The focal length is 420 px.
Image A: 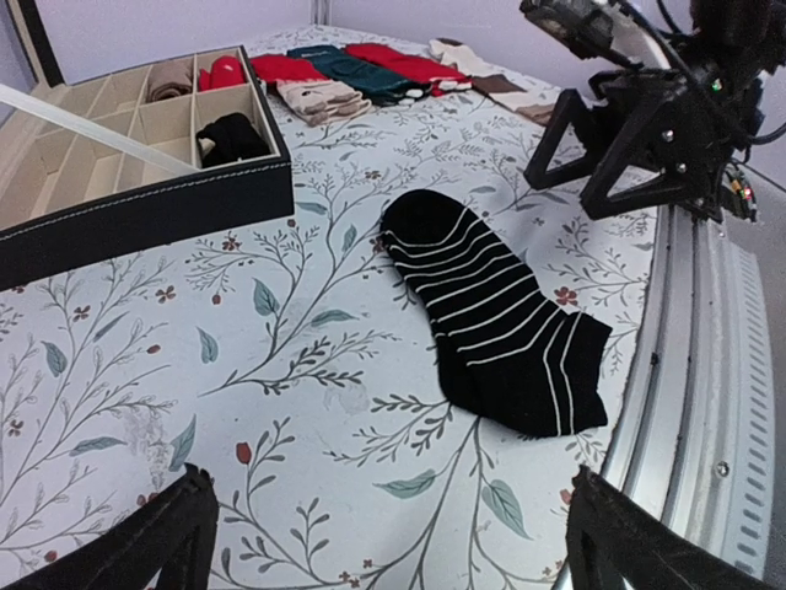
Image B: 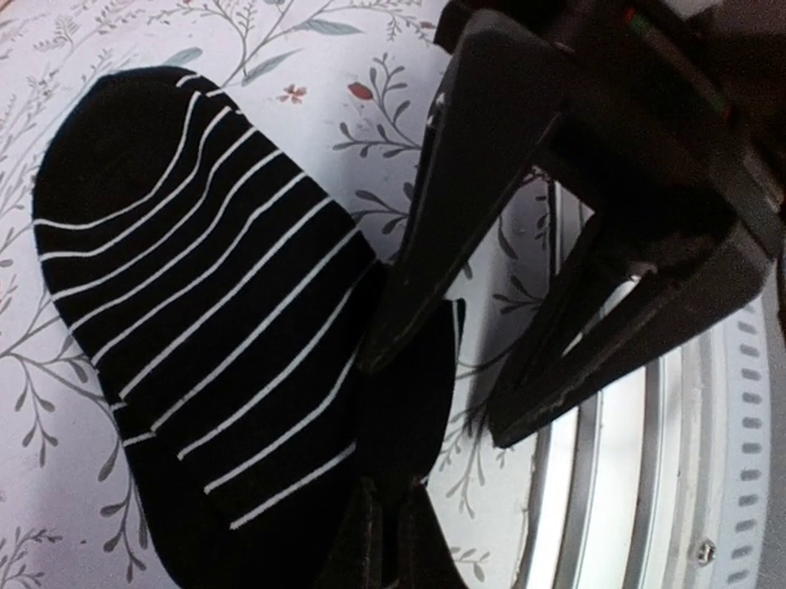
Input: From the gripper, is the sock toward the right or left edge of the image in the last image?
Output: left
